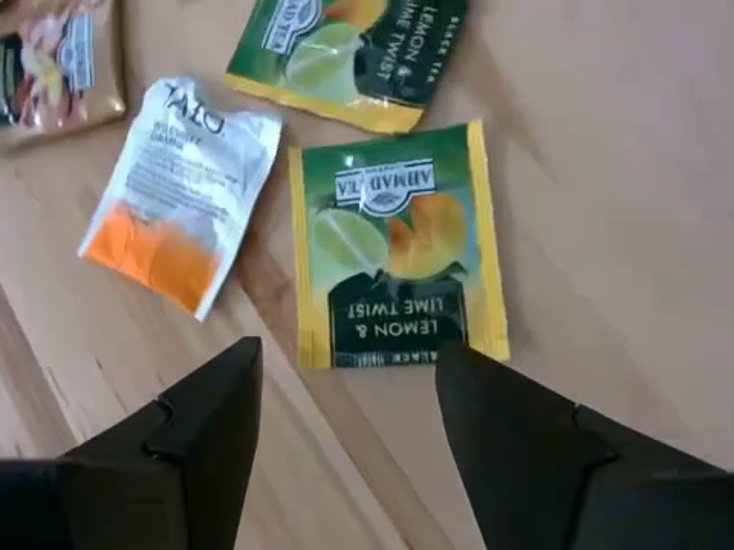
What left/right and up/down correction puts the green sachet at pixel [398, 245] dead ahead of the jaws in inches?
Right 0.7 inches / up 0.4 inches.
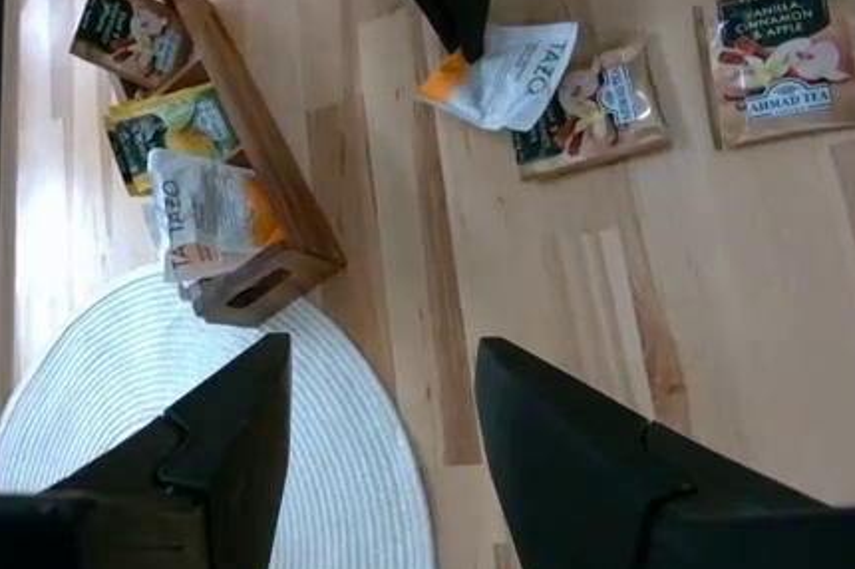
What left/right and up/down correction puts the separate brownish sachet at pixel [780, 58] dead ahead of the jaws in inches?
Right 7.9 inches / up 1.6 inches.
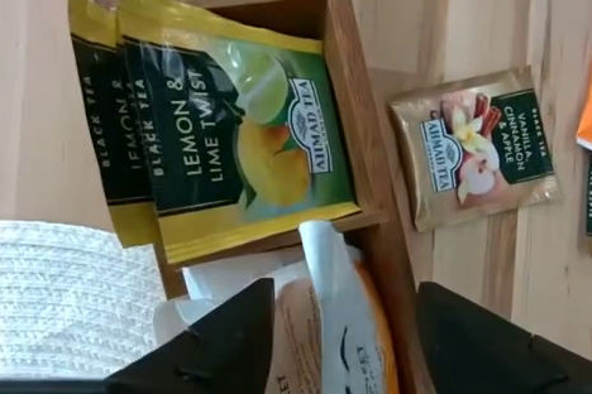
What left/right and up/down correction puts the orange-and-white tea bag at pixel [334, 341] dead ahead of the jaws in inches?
Left 0.2 inches / down 0.5 inches.
